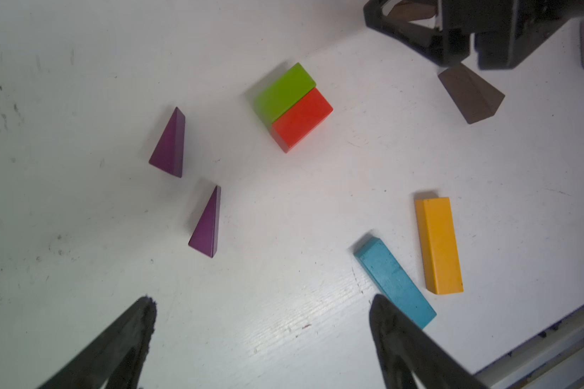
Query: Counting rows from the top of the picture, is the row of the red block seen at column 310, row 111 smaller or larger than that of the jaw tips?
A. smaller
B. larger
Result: A
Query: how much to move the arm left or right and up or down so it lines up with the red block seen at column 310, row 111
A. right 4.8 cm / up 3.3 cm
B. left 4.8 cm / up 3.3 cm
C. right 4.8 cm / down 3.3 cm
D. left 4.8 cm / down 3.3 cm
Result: A
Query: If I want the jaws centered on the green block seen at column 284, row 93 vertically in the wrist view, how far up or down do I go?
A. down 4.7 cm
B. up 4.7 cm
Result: B
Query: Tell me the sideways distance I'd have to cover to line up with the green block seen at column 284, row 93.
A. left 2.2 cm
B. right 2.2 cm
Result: B
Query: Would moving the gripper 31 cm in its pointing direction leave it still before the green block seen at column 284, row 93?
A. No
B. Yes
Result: A
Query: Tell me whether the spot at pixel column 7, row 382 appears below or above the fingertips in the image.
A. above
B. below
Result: B
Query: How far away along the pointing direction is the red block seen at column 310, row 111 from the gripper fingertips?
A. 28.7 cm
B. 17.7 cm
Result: B
